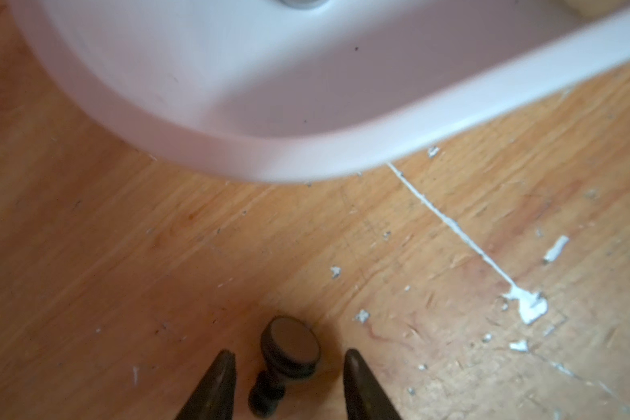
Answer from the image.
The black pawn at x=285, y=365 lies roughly 0.012 m from the fingertips.
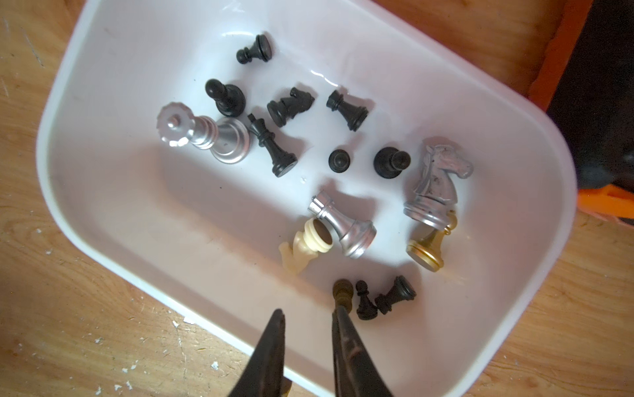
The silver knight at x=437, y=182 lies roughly 0.112 m from the fingertips.
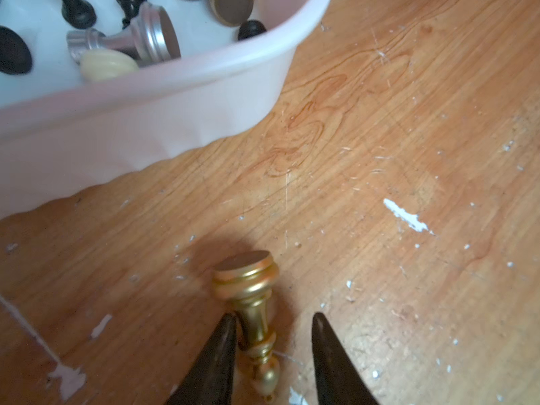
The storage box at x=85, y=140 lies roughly 0.092 m from the fingertips.
